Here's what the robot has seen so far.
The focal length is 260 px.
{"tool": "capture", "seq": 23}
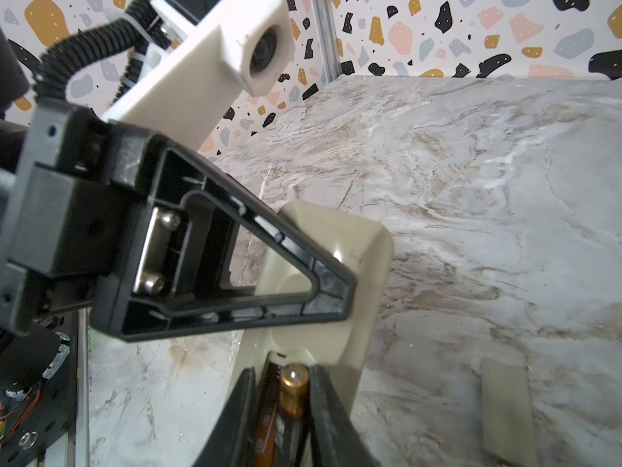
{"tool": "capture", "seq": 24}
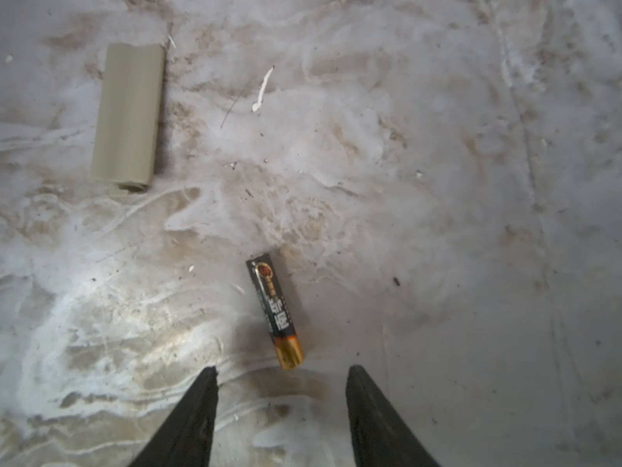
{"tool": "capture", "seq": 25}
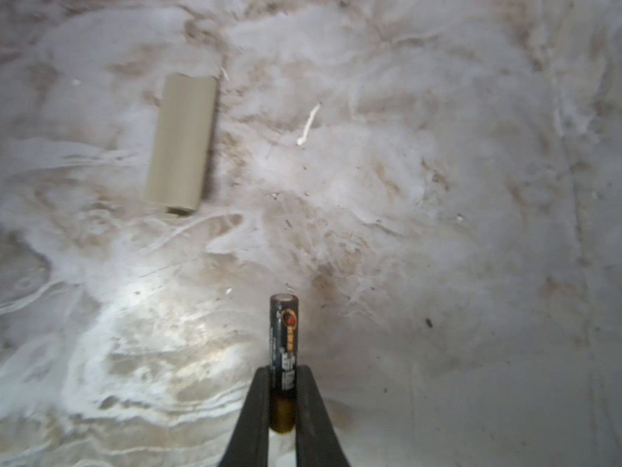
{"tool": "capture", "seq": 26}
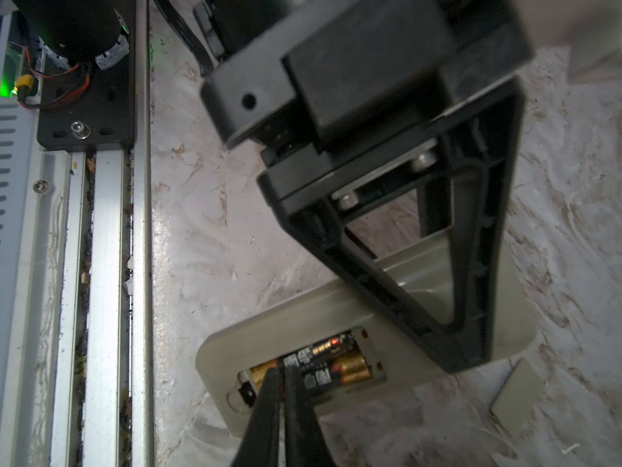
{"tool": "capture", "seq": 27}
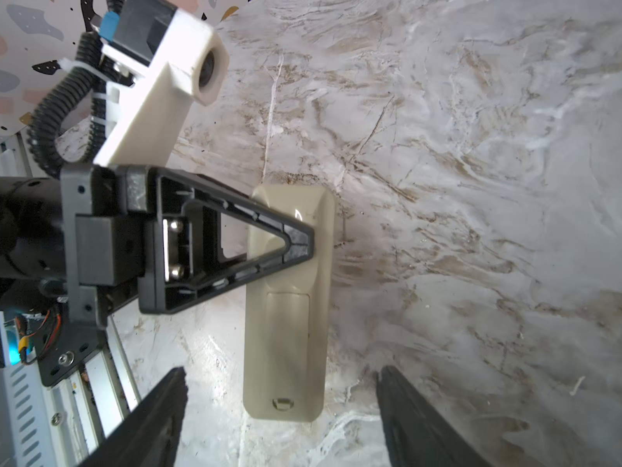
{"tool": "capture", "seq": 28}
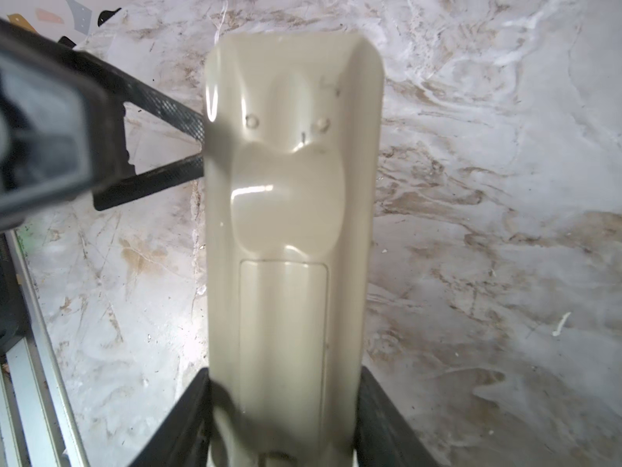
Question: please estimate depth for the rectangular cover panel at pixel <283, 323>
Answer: 7.1 centimetres.

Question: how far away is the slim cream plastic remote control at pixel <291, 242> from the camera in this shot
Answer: 6.8 centimetres.

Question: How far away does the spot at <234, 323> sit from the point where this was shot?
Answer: 7.2 centimetres.

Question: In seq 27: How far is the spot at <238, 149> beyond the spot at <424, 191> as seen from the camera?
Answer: 4.4 centimetres.

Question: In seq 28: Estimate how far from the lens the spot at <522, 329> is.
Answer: 18.3 centimetres.

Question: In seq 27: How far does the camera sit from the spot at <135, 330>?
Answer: 26.3 centimetres.

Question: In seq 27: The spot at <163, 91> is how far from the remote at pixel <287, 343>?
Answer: 14.1 centimetres.

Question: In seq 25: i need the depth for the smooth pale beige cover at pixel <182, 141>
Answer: 10.6 centimetres.

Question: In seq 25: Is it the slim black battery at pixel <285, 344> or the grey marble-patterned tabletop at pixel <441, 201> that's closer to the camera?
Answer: The slim black battery.

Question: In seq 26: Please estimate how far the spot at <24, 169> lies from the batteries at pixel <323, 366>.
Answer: 26.2 centimetres.

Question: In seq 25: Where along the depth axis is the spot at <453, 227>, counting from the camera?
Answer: 11.8 centimetres.

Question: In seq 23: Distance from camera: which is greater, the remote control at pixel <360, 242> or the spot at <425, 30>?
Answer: The spot at <425, 30>.

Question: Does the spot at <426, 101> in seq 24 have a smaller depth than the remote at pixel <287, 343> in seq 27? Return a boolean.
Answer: True

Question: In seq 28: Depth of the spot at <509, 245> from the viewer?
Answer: 20.1 centimetres.

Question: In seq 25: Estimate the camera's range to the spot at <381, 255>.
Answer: 11.7 centimetres.

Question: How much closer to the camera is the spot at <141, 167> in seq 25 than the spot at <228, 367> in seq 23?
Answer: 12.8 centimetres.

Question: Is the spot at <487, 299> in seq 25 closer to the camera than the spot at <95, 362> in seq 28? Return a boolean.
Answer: True

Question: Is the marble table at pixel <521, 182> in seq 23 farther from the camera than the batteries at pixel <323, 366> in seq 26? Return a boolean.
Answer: True

